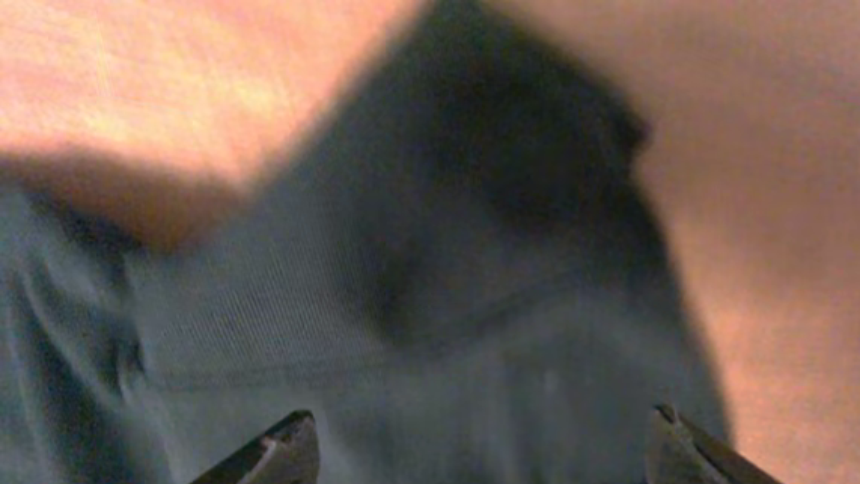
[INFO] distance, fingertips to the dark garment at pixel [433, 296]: 0.05 m
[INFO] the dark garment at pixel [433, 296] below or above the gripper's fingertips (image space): above
